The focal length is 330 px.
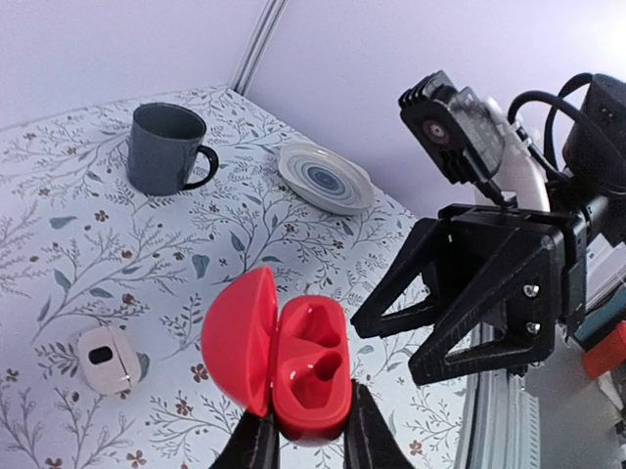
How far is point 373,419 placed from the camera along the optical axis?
72 millimetres

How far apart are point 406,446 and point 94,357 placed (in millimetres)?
295

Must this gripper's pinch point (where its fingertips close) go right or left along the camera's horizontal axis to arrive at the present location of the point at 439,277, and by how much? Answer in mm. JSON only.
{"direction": "right", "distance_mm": 78}

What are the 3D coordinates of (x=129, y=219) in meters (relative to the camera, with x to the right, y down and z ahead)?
(-0.199, -0.012, 0.332)

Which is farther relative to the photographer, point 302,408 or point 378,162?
point 378,162

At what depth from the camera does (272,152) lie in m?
0.59

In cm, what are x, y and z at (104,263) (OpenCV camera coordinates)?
(-19.9, 3.2, 28.0)

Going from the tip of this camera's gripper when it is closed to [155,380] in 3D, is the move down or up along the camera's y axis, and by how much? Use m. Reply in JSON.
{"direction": "down", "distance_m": 0.068}

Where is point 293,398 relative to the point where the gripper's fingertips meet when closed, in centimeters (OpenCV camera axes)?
(-0.4, -1.0, -1.8)

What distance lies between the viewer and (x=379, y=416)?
0.245 ft

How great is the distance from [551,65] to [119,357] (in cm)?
77.8

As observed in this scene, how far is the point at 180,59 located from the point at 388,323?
0.61 meters

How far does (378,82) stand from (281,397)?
2.248 feet

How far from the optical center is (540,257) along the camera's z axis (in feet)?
0.39

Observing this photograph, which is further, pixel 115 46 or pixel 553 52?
pixel 553 52

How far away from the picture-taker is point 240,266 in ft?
1.19

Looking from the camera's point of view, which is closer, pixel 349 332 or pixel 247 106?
pixel 349 332

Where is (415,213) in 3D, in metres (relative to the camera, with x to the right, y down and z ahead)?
(0.237, -0.038, 0.727)

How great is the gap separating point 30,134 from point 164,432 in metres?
0.42

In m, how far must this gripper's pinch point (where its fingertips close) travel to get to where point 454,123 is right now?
0.13

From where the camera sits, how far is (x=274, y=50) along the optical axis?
2.318ft

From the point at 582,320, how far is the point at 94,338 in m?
0.32

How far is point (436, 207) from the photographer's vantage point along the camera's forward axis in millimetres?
700

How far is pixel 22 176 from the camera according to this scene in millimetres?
288

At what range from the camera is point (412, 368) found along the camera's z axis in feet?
0.40

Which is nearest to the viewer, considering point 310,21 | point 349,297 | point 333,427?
point 333,427

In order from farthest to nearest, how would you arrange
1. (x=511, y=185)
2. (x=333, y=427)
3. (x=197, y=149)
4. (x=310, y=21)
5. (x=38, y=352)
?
(x=310, y=21) → (x=197, y=149) → (x=38, y=352) → (x=511, y=185) → (x=333, y=427)
